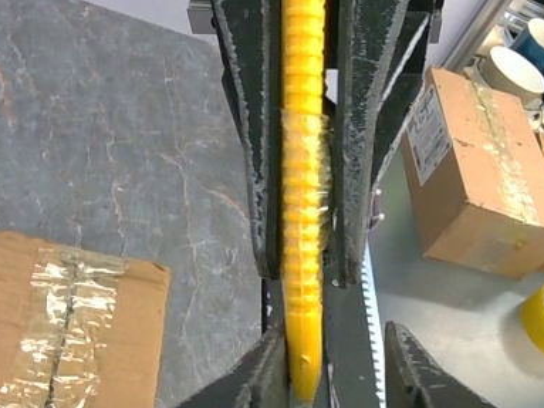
Along the approach direction, how far is the box at (51, 350) past the fingertips? Reply in plain English. Projected onto the approach axis, the distance from the fingertips to the box at (51, 350) comes to 8.3 centimetres.
Gripper needs to go left or right to reach the box at (51, 350)? Reply in plain English. To reach the box at (51, 350), the hand has to go left.
